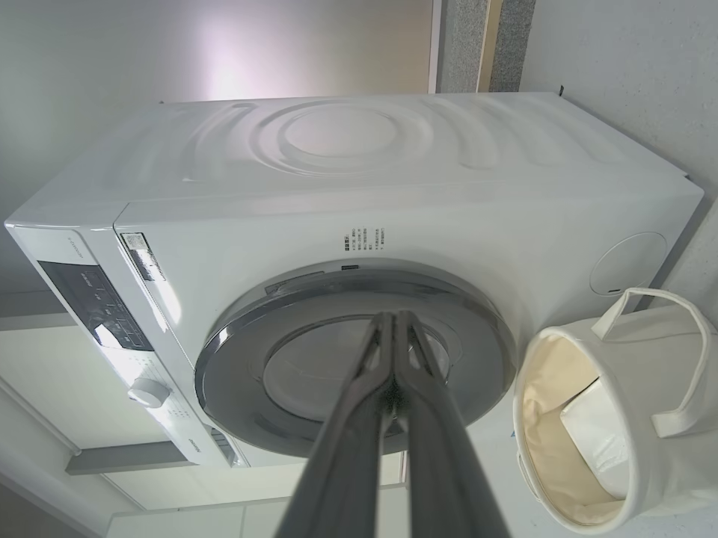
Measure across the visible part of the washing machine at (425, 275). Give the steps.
True size ~ 82.8 cm
Endpoints: (52, 290), (659, 267)
Size in pixels = sqrt((659 - 52)**2 + (290 - 267)**2) = 607 px
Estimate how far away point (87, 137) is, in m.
1.176
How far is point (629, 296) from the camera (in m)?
0.428
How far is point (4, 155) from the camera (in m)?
1.170
